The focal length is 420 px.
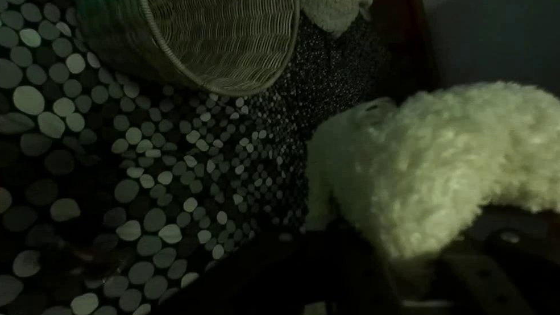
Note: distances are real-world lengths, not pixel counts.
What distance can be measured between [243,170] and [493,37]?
1.172 meters

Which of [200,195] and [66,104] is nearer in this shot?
[66,104]

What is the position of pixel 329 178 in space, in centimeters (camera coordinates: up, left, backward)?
(-0.7, -1.7, -14.1)

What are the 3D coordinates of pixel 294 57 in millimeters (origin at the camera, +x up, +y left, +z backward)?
(268, -40, -1123)

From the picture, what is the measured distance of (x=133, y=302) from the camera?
74.2 cm

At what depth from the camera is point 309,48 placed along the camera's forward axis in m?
1.179

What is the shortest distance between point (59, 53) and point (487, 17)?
4.787ft

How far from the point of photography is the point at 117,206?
0.721 metres

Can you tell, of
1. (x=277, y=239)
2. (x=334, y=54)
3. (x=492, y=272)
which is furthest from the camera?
(x=334, y=54)

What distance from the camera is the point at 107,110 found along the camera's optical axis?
2.333 ft

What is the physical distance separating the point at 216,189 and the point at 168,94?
8.89 inches

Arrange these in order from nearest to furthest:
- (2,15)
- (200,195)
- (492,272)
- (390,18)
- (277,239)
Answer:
(492,272) → (277,239) → (2,15) → (200,195) → (390,18)

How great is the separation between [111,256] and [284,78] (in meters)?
0.617

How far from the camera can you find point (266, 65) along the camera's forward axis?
694 millimetres

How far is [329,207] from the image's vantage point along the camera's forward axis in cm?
14.3

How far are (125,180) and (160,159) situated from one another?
0.281 feet

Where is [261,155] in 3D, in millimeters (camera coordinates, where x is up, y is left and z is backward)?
(5, 45, -1031)

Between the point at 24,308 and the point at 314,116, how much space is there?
0.832 m

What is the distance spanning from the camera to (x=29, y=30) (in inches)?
24.31

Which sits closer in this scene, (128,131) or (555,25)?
(128,131)

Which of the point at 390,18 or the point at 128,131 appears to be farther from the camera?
the point at 390,18

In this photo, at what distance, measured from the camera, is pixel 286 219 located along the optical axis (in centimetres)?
108.0

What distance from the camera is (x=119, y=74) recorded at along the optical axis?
731mm
